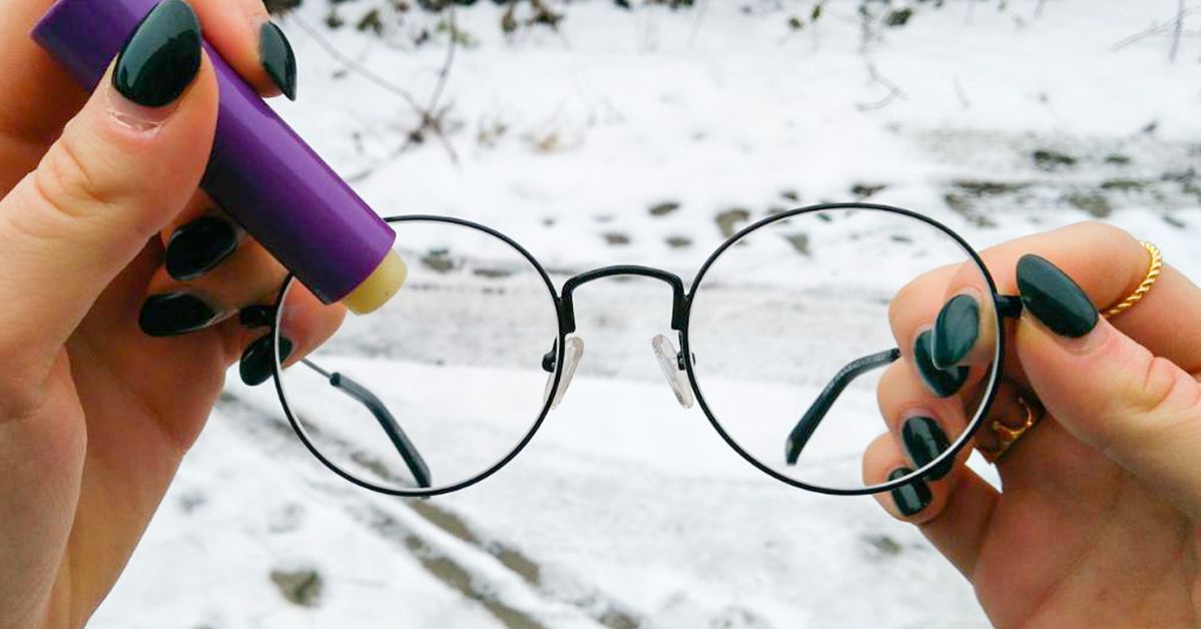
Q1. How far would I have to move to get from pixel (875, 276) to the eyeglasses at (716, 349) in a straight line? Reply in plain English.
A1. The distance is about 4.0 centimeters.

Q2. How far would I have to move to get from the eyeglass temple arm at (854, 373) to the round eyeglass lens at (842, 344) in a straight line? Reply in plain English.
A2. The distance is about 2.0 centimeters.

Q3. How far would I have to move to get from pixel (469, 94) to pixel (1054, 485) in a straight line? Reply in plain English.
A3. The distance is about 17.6 centimeters.

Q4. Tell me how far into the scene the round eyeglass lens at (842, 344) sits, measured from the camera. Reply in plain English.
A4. It's about 23.6 centimeters away.

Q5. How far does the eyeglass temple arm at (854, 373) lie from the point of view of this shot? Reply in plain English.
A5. Close to 21.7 centimeters.

